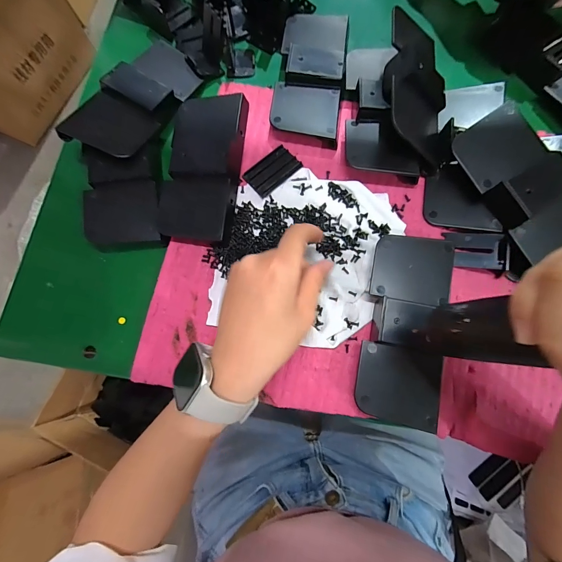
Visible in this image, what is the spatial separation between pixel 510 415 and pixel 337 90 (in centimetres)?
35.2

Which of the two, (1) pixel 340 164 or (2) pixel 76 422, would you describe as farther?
(2) pixel 76 422

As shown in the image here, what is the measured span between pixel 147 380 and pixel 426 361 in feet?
0.82

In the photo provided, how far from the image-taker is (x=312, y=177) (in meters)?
0.34

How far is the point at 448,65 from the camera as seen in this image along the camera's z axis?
0.38 meters

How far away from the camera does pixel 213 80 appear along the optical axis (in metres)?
0.38

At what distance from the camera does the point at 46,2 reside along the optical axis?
1143 mm

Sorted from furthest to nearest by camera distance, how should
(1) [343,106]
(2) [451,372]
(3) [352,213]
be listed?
(1) [343,106], (3) [352,213], (2) [451,372]

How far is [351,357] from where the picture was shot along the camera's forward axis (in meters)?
0.29

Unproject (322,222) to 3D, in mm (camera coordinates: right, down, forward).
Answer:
(43, -58, 322)

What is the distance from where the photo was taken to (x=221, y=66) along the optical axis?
385 millimetres

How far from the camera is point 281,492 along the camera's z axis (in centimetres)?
39.3

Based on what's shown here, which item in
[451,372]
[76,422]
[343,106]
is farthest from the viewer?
[76,422]

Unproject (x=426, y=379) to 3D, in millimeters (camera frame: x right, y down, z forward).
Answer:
(124, 83, 267)

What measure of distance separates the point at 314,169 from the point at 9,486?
78.3cm

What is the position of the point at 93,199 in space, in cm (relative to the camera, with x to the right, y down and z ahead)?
(-18.5, -8.1, 33.2)

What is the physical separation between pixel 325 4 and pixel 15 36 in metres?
1.25

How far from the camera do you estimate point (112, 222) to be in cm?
33.8

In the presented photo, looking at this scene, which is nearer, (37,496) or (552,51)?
(552,51)

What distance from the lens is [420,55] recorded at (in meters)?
0.33

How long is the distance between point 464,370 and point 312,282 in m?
0.16

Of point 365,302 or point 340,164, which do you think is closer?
point 365,302

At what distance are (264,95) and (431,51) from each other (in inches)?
7.46
